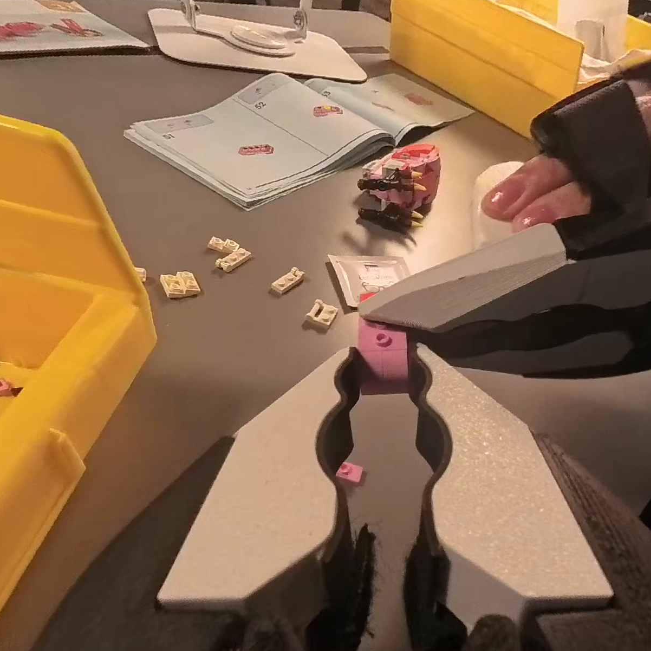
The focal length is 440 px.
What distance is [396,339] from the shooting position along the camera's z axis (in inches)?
5.53

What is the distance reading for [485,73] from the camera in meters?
0.551

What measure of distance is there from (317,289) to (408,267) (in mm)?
70

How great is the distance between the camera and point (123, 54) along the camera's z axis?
502mm

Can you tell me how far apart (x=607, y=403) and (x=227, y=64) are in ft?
1.623

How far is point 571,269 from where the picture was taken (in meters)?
0.118

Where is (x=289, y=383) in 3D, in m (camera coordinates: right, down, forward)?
(-0.016, 0.031, 0.222)

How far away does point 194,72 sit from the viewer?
50.0 cm

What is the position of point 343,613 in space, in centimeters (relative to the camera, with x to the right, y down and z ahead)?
(0.7, 10.6, 14.5)

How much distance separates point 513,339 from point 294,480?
105 mm

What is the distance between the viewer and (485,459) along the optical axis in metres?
0.081

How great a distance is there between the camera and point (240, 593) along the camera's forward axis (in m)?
0.061

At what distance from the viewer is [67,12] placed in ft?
1.793

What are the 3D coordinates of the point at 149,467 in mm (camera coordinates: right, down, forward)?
(-70, 60, 182)

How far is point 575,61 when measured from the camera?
460 millimetres
